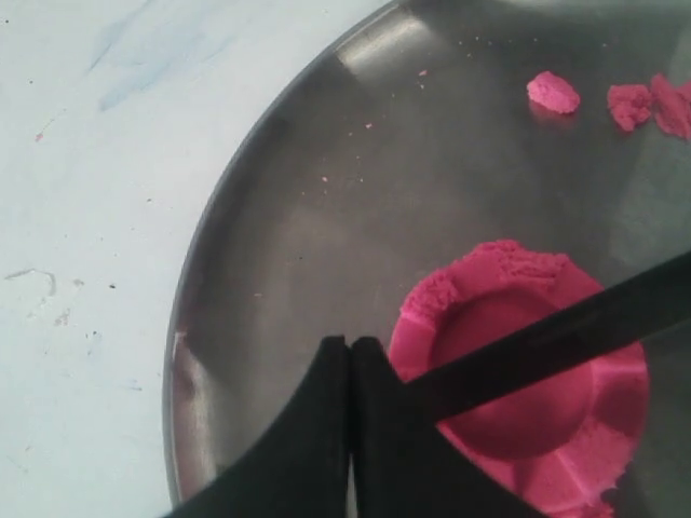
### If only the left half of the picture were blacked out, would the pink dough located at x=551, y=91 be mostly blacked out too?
no

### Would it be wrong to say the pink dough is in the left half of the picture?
yes

